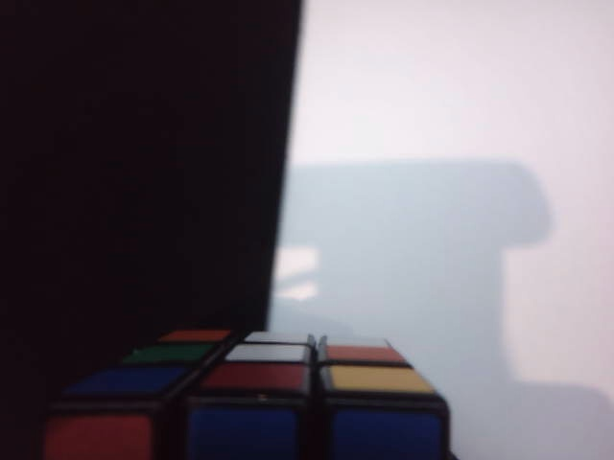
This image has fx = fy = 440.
**Question:** what is distance of pixel (75, 366) to the camera
**Answer:** Pixel (75, 366) sits about 0.139 m away.

**Question:** How far is pixel (143, 31) from where the picture was taken?
**Answer:** Pixel (143, 31) sits about 0.149 m away.

**Question:** 0.3 m: is pixel (422, 27) farther than that from the camera? True or false?
**Answer:** false

**Question:** Camera-wise, pixel (233, 358) or pixel (162, 154), which is closer?
**Answer:** pixel (233, 358)

**Question:** Judging from the image, how far is pixel (468, 90) from pixel (263, 310)?
**Answer:** ~0.091 m

**Question:** Distance of pixel (468, 90) from the lens?
**Answer:** Close to 0.132 m.

**Question:** What depth would a depth sensor at the camera report for pixel (263, 310)?
**Answer:** Estimated at 0.133 m.

**Question:** How far is pixel (75, 366) to pixel (162, 154)?
**Answer:** It comes to 0.073 m.

